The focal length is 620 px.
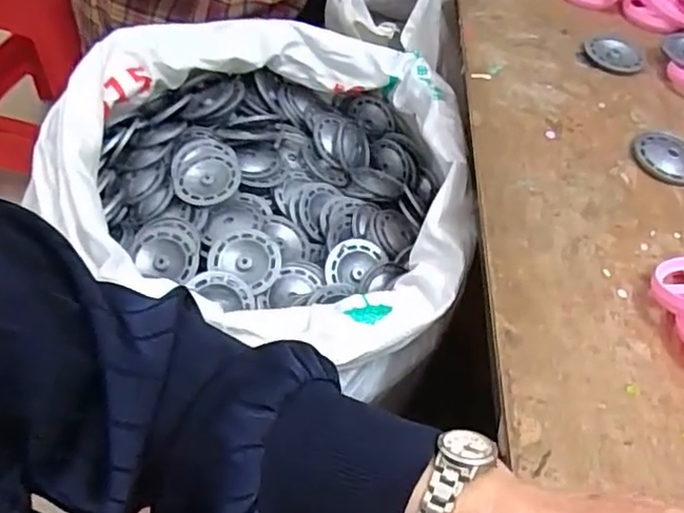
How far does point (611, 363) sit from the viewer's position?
347mm

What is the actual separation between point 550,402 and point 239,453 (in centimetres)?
16.7

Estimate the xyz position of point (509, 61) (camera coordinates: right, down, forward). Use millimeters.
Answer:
(149, -172, 539)

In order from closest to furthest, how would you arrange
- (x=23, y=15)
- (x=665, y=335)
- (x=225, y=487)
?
(x=225, y=487) → (x=665, y=335) → (x=23, y=15)

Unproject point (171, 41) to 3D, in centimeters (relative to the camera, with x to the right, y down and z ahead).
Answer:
(-15.7, -20.0, 59.8)

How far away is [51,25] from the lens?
110.2 centimetres

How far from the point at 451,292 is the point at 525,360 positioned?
0.303ft

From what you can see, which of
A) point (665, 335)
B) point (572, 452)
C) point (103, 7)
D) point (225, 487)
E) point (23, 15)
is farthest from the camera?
point (23, 15)

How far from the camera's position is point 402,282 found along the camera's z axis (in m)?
0.456

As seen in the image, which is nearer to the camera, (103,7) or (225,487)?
(225,487)

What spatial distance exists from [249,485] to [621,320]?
0.783ft

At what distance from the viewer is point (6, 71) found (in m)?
1.430

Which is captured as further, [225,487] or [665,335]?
[665,335]

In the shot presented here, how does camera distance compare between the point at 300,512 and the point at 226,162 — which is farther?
the point at 226,162

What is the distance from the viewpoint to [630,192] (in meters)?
0.446

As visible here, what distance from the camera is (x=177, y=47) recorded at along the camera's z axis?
0.598 m

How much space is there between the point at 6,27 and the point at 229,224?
0.785m

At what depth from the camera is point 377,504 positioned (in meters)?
0.287

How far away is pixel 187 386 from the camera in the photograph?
0.302 metres

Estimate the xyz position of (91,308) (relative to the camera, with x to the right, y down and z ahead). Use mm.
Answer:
(-115, 24, 301)

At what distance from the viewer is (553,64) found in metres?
0.544

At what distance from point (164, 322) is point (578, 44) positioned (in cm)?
46.7

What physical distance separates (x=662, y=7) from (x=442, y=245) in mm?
386
